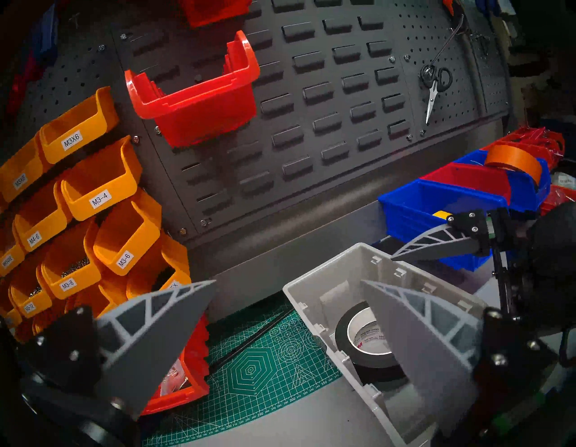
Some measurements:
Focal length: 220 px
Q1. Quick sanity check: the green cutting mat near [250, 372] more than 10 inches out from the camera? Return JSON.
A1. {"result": true}

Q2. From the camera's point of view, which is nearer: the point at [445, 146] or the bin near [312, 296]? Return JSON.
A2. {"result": "bin near [312, 296]"}

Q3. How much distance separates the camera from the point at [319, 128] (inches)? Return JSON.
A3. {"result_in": 13.9}

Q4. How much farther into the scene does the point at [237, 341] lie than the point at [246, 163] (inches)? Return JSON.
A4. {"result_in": 2.8}

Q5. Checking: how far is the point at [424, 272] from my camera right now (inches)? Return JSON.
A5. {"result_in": 9.8}

